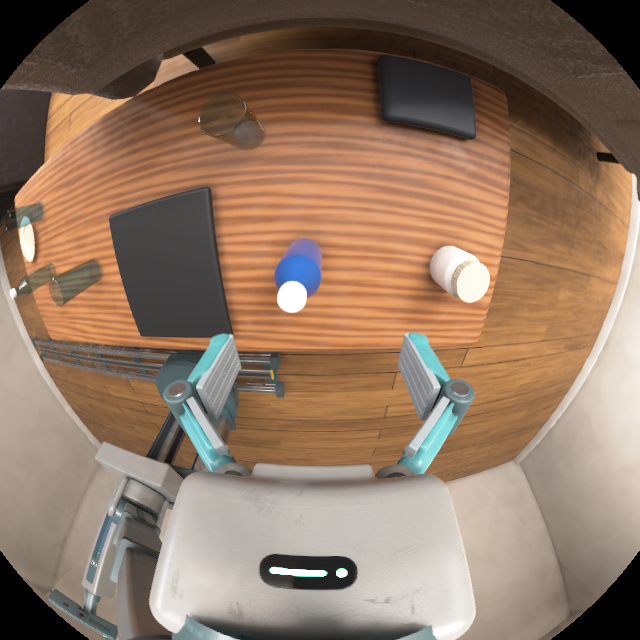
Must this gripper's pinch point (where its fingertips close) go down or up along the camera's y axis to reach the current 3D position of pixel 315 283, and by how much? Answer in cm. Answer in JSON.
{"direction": "up", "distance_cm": 6.5}

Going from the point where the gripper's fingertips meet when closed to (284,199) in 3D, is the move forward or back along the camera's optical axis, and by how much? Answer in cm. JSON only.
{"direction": "forward", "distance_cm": 26.3}

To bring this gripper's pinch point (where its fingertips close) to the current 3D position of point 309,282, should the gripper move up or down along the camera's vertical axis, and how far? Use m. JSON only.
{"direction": "up", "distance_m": 0.065}

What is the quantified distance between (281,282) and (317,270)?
0.052m

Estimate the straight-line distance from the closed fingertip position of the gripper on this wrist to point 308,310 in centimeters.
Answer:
37.8

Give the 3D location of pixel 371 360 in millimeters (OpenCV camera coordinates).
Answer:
(255, 200, 1146)

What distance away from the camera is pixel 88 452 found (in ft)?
5.934

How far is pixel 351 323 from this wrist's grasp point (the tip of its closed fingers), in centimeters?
39.7

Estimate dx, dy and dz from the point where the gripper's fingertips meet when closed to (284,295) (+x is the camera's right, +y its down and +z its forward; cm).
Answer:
(-3.8, -4.4, 12.0)

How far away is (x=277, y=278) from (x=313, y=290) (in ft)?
0.165

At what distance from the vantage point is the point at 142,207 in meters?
0.368

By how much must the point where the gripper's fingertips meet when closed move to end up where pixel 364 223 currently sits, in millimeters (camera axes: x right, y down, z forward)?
(85, -201, 285)

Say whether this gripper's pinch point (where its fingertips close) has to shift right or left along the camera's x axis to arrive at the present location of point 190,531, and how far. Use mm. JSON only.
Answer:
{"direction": "left", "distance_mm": 28}

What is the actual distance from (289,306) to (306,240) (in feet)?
0.637

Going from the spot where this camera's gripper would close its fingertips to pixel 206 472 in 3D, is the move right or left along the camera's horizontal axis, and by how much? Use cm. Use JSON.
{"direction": "left", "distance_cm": 2.9}

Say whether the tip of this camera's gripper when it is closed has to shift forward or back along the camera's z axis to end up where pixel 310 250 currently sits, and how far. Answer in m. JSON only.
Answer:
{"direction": "forward", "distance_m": 0.214}

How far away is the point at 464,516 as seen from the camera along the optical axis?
1652 mm

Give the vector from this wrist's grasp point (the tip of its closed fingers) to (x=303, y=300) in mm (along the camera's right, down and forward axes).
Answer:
(-17, -39, 123)

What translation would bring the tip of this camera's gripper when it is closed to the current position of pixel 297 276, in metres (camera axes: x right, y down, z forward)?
(-0.026, -0.070, 0.148)

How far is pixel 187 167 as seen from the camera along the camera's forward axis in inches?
13.95
